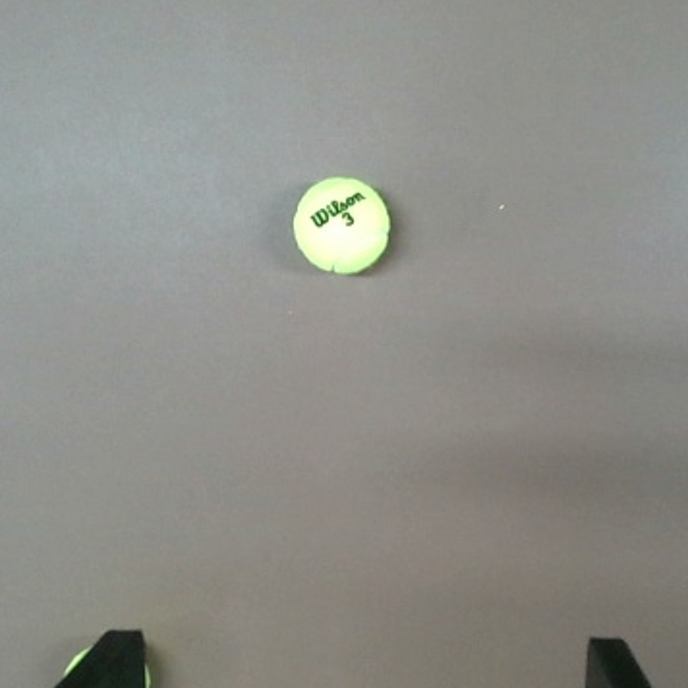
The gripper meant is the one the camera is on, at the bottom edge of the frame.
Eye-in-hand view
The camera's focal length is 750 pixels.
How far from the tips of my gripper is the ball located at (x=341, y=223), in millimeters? 400 mm
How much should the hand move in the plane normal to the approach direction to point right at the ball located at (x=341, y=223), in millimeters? left 41 mm; up 151 mm
